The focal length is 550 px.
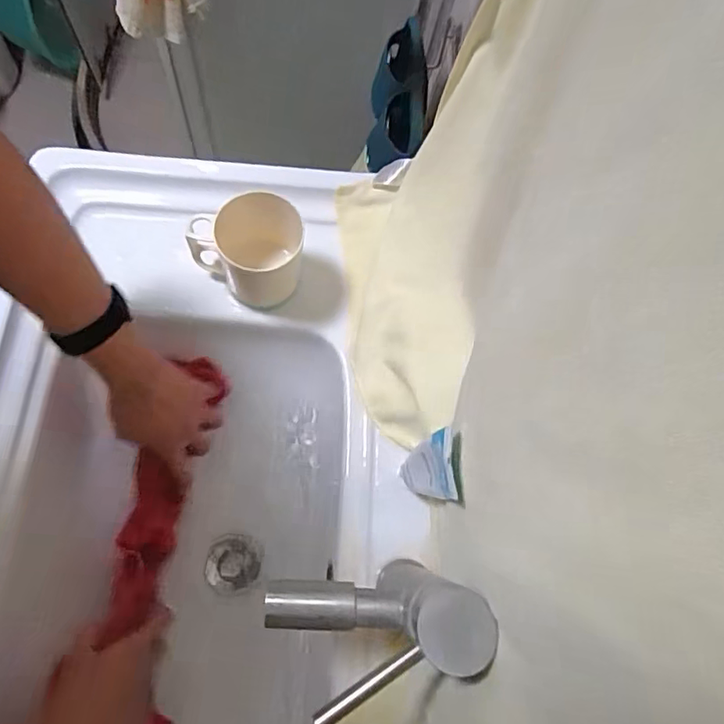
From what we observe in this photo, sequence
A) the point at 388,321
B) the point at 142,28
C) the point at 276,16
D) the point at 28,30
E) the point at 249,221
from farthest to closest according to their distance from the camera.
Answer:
the point at 28,30, the point at 276,16, the point at 142,28, the point at 388,321, the point at 249,221

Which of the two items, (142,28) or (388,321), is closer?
(388,321)

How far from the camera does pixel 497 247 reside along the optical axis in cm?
49.7

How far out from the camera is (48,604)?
0.547m

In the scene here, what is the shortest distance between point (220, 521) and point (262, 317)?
236mm

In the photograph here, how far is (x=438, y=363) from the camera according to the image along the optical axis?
514mm

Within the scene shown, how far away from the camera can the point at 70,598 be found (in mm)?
555

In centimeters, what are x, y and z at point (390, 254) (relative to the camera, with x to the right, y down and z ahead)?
(2.5, -11.2, 54.5)

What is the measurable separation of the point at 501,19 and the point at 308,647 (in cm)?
59.8

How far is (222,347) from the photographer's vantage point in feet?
1.993

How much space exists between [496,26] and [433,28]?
0.391m

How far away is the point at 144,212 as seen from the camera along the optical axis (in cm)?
56.7

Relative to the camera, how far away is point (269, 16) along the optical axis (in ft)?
2.834

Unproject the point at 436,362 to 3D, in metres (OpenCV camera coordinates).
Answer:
(0.066, -0.005, 0.515)

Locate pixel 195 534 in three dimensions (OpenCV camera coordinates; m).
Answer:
(-0.187, 0.184, 0.619)

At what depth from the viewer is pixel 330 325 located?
566mm

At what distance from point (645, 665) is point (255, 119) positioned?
40.75 inches

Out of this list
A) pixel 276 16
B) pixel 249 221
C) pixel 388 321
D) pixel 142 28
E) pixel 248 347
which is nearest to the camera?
pixel 249 221

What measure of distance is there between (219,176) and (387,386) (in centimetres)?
28.6

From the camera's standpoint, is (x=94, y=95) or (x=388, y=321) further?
(x=94, y=95)

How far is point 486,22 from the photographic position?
405mm

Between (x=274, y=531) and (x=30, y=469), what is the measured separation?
0.873ft

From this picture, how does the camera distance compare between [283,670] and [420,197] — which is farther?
[283,670]
